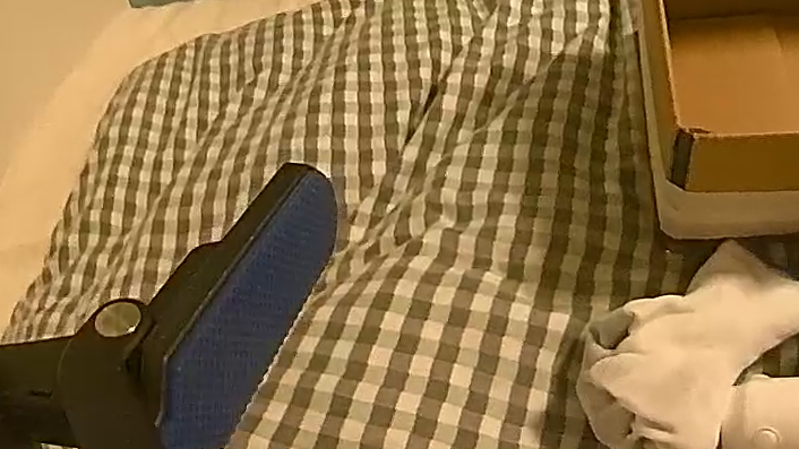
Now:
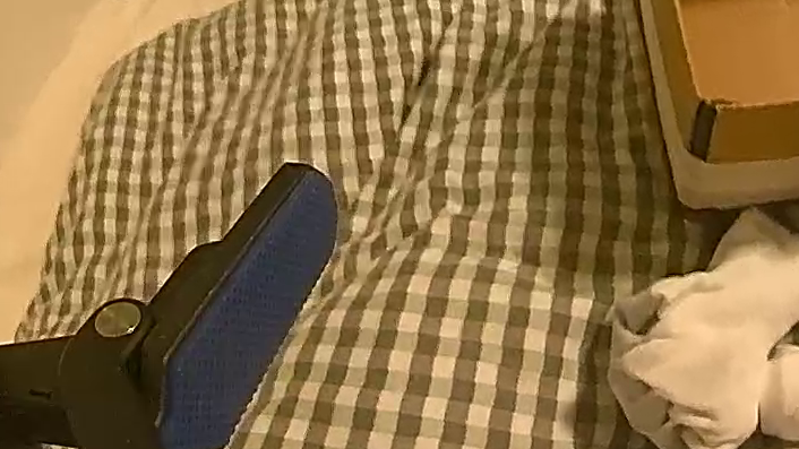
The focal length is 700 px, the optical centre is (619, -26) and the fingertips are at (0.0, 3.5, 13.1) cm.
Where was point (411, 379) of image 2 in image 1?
[389, 374]
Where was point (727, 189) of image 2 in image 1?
[707, 220]
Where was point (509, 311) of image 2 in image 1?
[489, 320]
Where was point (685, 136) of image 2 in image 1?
[666, 165]
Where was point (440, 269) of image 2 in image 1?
[427, 276]
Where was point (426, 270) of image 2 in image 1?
[413, 276]
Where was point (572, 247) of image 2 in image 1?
[554, 266]
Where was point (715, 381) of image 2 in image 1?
[678, 398]
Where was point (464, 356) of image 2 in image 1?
[442, 358]
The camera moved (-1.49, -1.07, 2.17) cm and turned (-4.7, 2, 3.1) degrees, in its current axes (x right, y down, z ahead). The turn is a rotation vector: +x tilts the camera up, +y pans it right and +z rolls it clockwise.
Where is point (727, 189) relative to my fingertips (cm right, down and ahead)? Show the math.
Same point in image 1: (707, 220)
Lens distortion: too large to triangulate
Depth ≈ 32.5 cm
Right of the camera ≈ 5.2 cm
Down from the camera ≈ 10.4 cm
From the fingertips = (right, down, depth) - fingertips = (5.2, 10.4, 32.5) - (0.0, 3.5, 13.1) = (5.2, 6.9, 19.4) cm
Between the fingers? no
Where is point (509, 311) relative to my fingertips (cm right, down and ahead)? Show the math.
Same point in image 1: (489, 320)
Lens distortion: too large to triangulate
Depth ≈ 29.5 cm
Right of the camera ≈ -5.1 cm
Down from the camera ≈ 15.7 cm
From the fingertips = (right, down, depth) - fingertips = (-5.1, 15.7, 29.5) - (0.0, 3.5, 13.1) = (-5.1, 12.2, 16.4) cm
Between the fingers? no
